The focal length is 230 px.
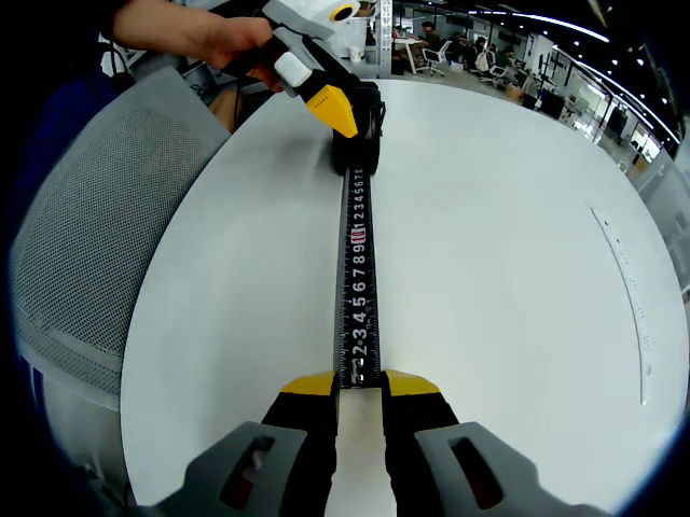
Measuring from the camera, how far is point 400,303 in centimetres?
14.6

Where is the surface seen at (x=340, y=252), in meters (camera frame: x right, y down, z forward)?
(-0.009, -0.008, 0.154)

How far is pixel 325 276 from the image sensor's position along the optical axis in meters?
0.159

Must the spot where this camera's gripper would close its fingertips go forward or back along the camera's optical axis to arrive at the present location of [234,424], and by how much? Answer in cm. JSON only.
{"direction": "back", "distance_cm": 1.9}

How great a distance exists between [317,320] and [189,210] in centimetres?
20.5

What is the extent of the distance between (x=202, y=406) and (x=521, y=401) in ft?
0.723

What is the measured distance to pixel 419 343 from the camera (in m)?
0.132

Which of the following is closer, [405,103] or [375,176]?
[375,176]

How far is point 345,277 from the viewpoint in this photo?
14.2 cm

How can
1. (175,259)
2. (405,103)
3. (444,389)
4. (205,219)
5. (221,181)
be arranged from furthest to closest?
(405,103)
(221,181)
(205,219)
(175,259)
(444,389)

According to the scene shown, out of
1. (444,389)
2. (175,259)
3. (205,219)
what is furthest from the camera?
(205,219)

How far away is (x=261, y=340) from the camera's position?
5.38 inches

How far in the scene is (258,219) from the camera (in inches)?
7.54

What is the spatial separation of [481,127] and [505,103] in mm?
285

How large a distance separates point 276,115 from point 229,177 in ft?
0.595

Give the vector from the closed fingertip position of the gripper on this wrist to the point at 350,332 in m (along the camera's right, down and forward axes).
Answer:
(-0.006, -0.023, -0.001)

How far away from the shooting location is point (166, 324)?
0.141m

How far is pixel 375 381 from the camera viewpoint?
0.357 ft

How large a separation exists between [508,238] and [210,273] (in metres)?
0.259

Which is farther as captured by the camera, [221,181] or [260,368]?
[221,181]

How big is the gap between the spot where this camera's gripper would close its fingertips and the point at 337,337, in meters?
0.023

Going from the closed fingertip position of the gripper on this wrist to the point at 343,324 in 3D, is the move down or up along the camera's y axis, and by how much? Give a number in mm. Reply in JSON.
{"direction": "up", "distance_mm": 27}

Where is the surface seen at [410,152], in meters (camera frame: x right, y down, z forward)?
(0.064, -0.128, 0.234)

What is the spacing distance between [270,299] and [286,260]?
0.033 metres

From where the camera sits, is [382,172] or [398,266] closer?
[398,266]

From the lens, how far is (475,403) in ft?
0.355

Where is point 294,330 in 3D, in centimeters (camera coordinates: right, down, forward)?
(-3.8, 4.3, 14.0)
